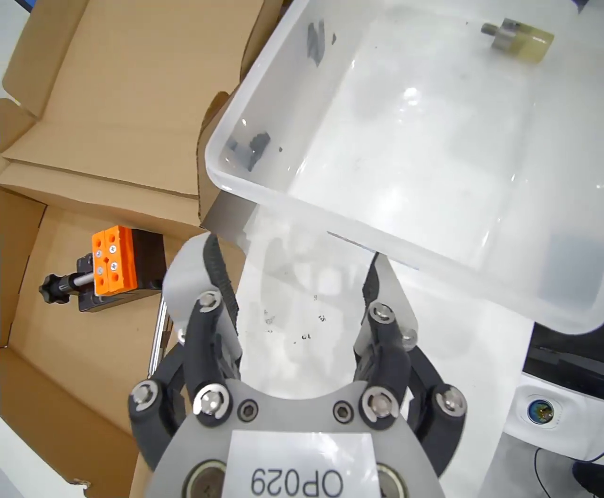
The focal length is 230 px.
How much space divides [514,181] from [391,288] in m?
0.175

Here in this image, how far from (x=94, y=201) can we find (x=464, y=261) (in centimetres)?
30.5

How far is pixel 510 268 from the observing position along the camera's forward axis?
166 mm

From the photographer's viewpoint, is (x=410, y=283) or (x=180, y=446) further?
(x=410, y=283)

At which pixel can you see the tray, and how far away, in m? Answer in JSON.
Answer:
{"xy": [245, 188], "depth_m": 0.118}

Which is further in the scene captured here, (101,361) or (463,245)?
(101,361)

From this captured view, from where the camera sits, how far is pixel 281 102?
0.163 meters

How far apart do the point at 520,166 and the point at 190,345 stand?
0.872ft

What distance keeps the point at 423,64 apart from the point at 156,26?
27.5cm

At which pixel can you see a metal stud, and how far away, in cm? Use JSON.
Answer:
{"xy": [517, 37], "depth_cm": 17.4}

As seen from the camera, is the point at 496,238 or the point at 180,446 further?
the point at 496,238

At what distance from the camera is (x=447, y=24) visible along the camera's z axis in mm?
206

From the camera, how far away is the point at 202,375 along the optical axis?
66mm

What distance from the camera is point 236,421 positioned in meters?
0.058

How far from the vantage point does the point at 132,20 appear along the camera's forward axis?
0.752 ft

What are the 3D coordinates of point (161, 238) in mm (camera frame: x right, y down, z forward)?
(-136, -15, 235)

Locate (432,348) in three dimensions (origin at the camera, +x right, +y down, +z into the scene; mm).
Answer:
(108, 73, 169)

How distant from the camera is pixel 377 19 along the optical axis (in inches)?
8.74

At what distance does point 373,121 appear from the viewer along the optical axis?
0.206 m
